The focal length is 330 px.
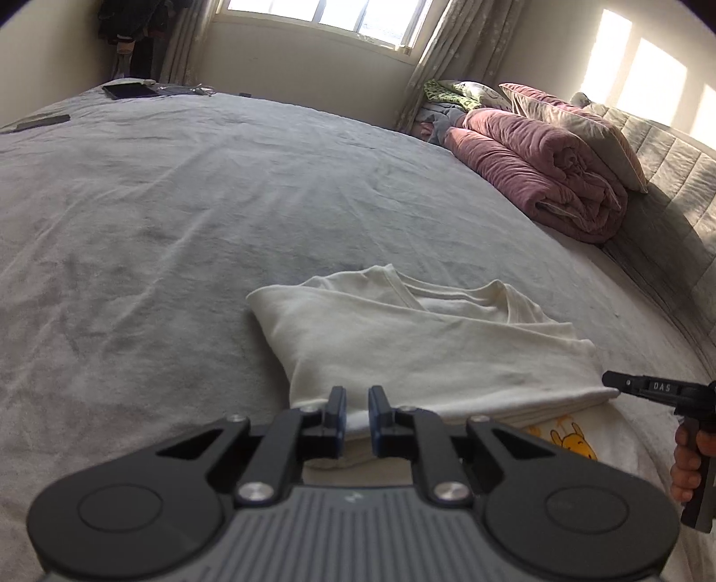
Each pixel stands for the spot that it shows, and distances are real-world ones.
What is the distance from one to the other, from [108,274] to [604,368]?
53.6cm

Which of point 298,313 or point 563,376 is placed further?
point 563,376

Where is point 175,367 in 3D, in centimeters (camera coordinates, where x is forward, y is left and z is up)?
(16.8, 9.9, -3.0)

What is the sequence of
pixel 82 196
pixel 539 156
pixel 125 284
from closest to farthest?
pixel 125 284
pixel 82 196
pixel 539 156

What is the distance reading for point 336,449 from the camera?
0.315 feet

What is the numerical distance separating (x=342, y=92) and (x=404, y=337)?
2.290 metres

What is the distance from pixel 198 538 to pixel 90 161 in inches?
20.68

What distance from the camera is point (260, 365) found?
7.56 inches

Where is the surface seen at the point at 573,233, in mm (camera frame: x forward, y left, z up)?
(902, -728, 269)

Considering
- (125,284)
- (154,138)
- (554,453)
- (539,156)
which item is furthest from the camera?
(539,156)

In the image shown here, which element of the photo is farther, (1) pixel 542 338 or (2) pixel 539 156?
(2) pixel 539 156

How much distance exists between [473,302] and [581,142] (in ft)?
2.934

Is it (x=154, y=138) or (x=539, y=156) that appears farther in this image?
(x=539, y=156)

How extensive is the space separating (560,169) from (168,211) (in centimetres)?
101.9

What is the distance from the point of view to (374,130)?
108.4 cm

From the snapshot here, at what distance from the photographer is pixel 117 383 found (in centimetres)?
14.5

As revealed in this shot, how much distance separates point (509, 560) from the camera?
39 mm

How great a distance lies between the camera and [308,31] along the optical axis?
1.622 metres

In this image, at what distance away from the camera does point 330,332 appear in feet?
0.680

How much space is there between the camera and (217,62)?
5.337ft

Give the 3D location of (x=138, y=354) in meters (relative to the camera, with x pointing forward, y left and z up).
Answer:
(0.164, 0.124, -0.023)

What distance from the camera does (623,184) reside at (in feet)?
2.727

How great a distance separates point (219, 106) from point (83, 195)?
71.0 cm
